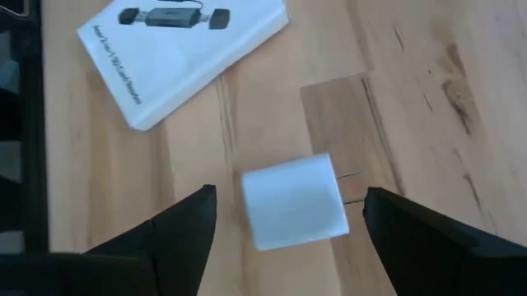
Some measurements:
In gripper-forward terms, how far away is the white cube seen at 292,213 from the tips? 0.4 in.
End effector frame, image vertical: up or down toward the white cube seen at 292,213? Down.
